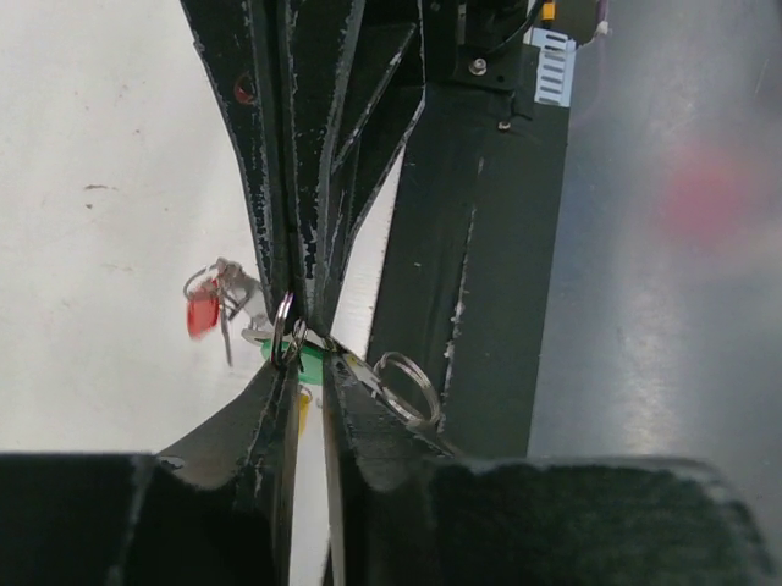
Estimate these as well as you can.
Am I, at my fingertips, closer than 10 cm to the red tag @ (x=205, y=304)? no
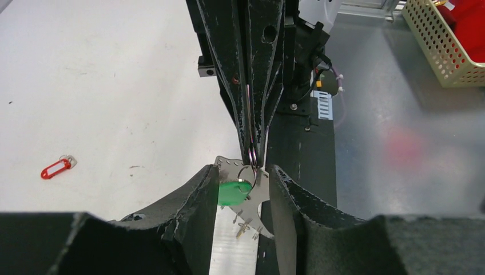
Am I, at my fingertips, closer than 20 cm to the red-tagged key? no
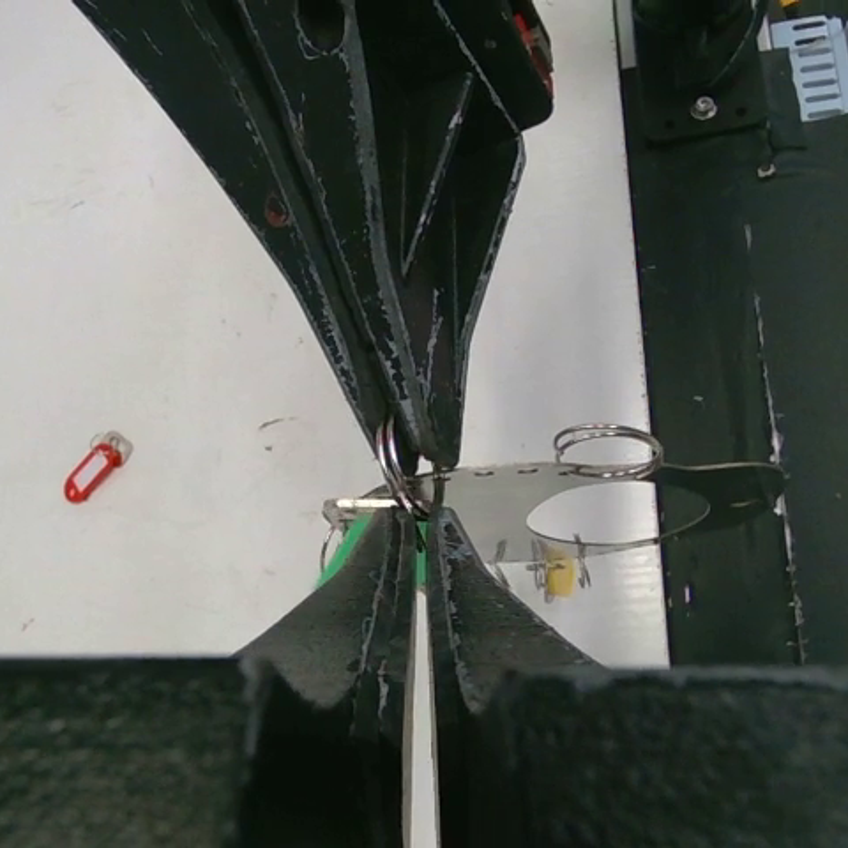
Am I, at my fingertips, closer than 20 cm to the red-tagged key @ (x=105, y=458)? no
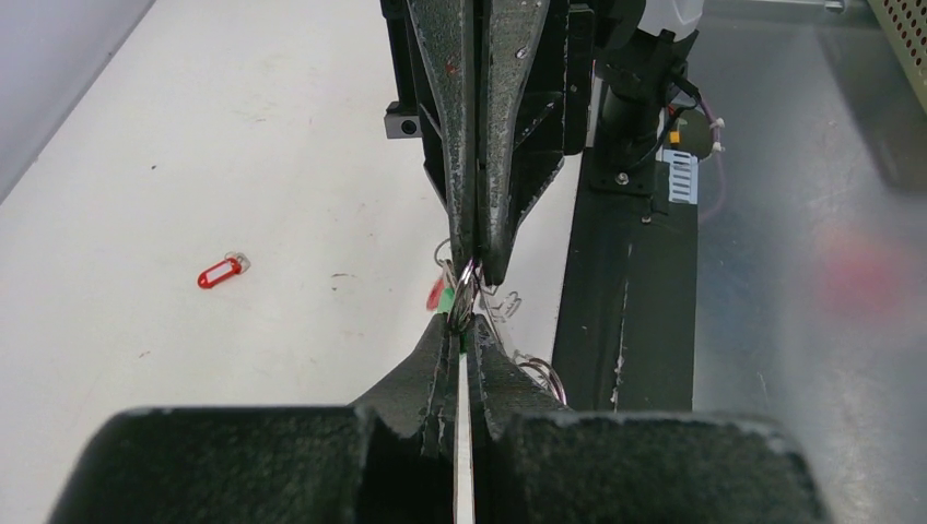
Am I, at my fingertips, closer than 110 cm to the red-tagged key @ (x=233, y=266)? yes
